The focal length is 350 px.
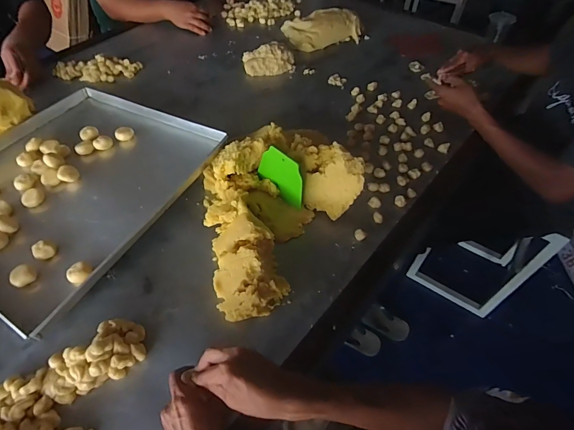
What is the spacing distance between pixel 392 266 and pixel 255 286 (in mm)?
871

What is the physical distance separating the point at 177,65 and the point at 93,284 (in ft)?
2.345

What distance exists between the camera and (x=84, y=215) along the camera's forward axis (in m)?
0.658

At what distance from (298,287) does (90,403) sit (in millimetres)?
348

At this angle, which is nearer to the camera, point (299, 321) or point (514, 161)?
point (299, 321)

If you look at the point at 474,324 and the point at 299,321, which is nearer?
the point at 299,321

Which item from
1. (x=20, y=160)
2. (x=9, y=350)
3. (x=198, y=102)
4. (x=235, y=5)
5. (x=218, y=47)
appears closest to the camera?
(x=9, y=350)

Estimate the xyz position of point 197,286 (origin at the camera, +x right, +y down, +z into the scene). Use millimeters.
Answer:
(-152, 121, 591)

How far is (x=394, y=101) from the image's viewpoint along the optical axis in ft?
2.984

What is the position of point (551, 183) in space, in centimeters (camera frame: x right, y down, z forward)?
(53.9, -6.5, 74.3)

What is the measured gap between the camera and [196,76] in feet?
3.228

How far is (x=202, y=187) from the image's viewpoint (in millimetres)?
729

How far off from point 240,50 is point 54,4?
169.6 cm

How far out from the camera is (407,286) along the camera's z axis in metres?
1.298

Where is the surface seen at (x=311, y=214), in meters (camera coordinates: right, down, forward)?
(0.047, -0.001, 0.691)

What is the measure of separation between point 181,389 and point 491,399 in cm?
35.9

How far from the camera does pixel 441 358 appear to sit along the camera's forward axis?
1.205m

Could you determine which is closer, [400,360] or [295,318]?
[295,318]

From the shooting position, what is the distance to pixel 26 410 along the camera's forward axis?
465mm

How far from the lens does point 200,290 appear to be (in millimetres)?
587

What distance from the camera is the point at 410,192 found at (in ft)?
2.358

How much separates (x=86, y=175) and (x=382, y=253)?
0.998 metres

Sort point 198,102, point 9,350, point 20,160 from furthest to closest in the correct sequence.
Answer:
point 198,102 > point 20,160 > point 9,350
